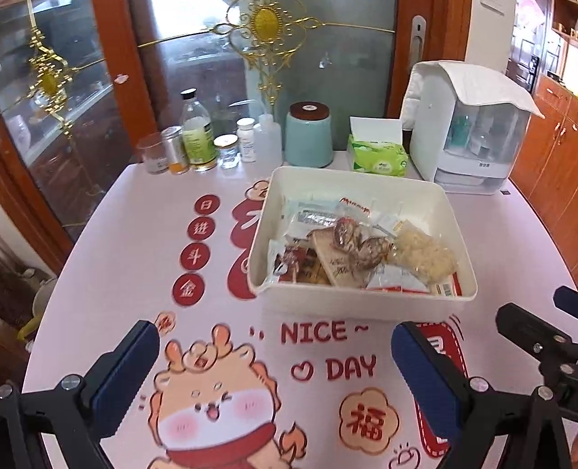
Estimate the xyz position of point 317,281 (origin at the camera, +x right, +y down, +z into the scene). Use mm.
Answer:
(40, 64, 373)

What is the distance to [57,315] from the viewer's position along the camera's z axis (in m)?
0.36

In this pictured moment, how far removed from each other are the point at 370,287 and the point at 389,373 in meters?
0.12

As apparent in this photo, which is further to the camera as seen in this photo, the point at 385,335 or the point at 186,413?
the point at 385,335

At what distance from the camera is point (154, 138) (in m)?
0.60

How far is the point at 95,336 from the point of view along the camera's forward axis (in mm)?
346

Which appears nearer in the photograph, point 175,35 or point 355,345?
point 355,345

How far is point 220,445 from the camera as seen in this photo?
258 mm

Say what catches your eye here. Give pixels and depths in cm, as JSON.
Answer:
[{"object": "white bin", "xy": [364, 295], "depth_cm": 31.7}, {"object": "counter", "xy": [129, 228], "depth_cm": 50.9}]

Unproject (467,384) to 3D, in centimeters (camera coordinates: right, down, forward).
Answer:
(5.6, 4.5, 6.4)

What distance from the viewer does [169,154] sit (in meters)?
0.59

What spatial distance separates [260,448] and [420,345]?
11.27 inches

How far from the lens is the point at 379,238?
1.265 ft

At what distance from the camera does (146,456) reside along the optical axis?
0.23 m

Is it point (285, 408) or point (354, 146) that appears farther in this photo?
point (354, 146)

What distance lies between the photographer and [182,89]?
571 mm

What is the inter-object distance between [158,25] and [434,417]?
0.73 m

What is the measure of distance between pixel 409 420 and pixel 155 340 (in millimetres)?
338
